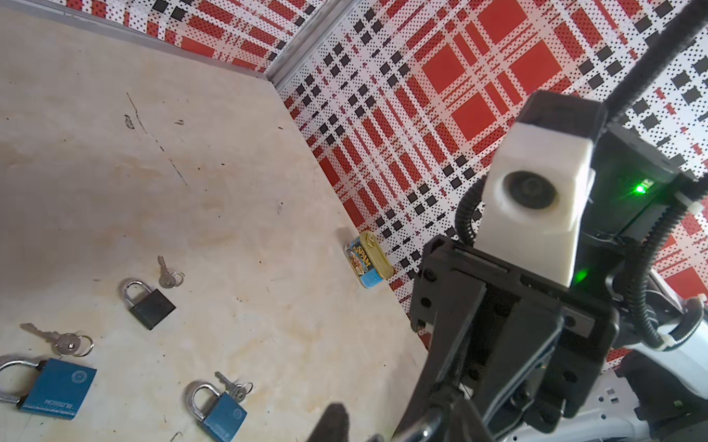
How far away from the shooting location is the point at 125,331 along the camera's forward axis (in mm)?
378

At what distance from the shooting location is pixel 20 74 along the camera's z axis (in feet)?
1.446

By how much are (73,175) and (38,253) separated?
0.095m

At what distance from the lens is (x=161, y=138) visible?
0.534m

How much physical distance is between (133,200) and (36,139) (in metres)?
0.099

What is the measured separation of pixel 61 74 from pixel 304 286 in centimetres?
39.7

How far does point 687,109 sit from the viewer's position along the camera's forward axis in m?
0.528

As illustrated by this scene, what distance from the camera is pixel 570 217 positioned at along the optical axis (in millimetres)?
121

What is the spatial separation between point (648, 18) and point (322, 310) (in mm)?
718

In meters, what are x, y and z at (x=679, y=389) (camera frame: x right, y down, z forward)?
(0.352, 0.171, 0.337)

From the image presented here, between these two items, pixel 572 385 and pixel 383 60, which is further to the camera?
pixel 383 60

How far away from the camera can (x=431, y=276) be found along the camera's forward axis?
0.619 ft

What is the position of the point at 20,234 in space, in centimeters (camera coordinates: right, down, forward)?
(-29.8, 1.2, 36.1)

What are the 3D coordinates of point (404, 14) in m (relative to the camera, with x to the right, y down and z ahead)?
(0.112, -0.410, 0.741)

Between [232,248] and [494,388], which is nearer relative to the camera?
[494,388]

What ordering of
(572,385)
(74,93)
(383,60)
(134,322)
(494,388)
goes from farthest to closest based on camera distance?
(383,60) > (74,93) > (134,322) > (572,385) > (494,388)

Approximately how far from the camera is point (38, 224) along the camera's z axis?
0.375m

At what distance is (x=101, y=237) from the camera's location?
409 millimetres

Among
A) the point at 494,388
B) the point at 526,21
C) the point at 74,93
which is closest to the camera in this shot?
the point at 494,388

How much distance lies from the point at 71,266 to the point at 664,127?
0.848 meters

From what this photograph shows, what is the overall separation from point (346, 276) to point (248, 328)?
0.790ft

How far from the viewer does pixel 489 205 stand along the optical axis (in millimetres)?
140
